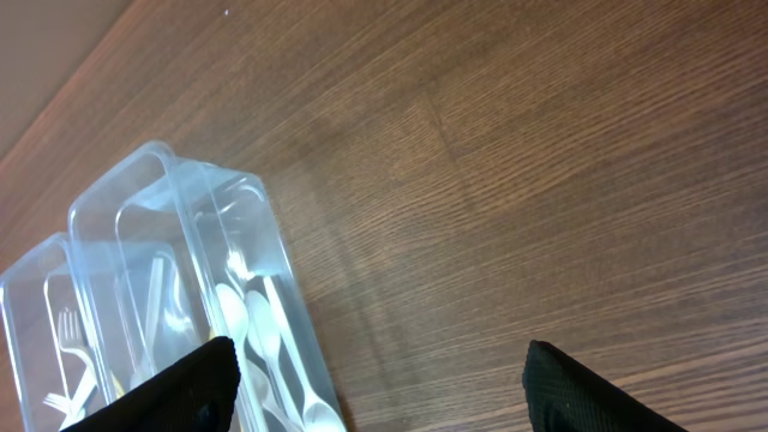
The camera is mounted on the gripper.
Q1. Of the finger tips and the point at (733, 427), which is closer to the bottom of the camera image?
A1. The point at (733, 427).

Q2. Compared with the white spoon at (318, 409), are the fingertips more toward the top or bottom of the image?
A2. Top.

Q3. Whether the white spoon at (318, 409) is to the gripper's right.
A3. No.

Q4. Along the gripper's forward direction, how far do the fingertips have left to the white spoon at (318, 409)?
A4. 14.3cm.

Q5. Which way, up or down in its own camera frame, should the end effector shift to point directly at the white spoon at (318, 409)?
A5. Down.

